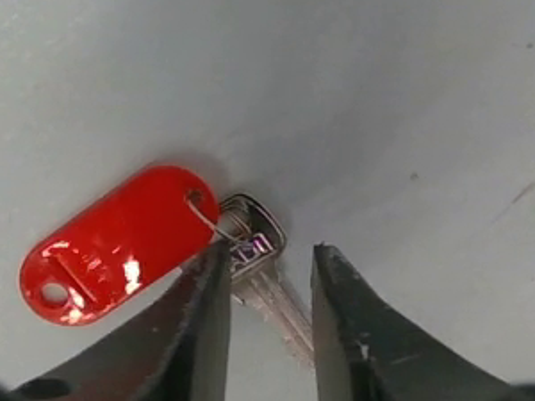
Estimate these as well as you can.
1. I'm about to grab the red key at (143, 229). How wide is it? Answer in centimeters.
Probably around 2.1 centimeters.
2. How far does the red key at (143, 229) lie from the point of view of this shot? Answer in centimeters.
14.8 centimeters.
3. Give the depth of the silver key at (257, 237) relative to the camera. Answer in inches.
It's roughly 6.1 inches from the lens.
